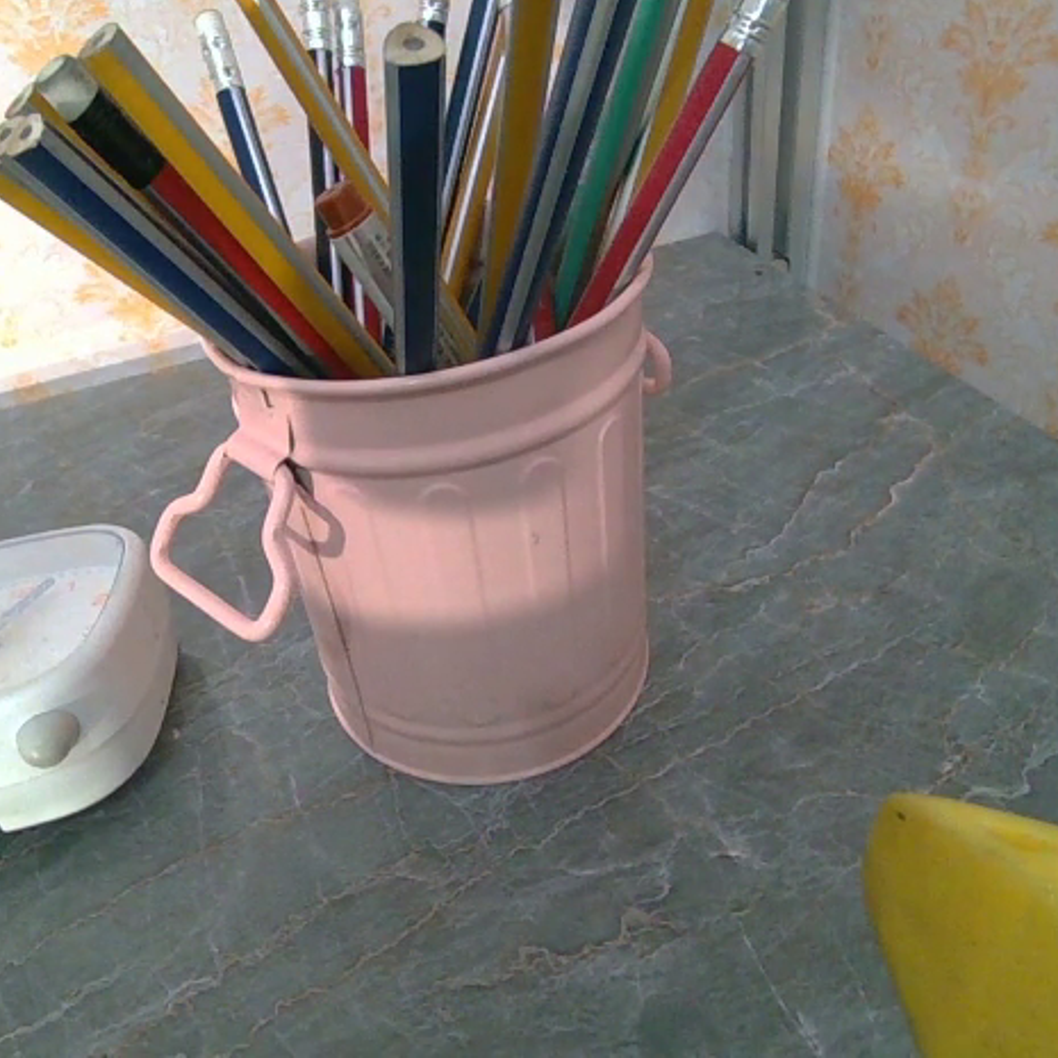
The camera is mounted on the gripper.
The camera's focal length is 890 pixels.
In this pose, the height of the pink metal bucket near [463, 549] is 11 cm.
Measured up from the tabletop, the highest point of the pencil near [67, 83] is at 17 cm.
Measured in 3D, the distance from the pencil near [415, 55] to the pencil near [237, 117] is 12 cm.
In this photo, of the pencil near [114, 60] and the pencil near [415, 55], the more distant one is the pencil near [114, 60].
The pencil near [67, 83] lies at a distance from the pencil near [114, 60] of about 1 cm.
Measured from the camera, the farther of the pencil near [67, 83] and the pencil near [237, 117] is the pencil near [237, 117].
